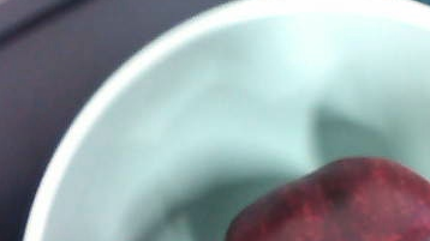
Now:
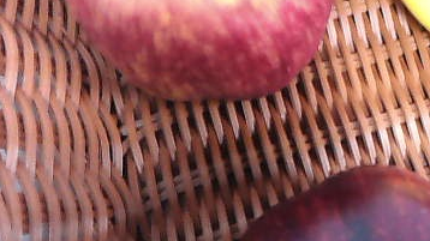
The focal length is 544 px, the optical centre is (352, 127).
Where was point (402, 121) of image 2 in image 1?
out of view
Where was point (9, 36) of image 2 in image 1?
out of view
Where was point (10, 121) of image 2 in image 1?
out of view
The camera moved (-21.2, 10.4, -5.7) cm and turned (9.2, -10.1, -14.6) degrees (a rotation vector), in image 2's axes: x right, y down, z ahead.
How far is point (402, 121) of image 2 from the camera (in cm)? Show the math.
In image 1: out of view, so can't triangulate
Estimated depth ≈ 18.3 cm
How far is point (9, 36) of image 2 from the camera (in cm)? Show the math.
In image 1: out of view, so can't triangulate
Estimated depth ≈ 14.7 cm
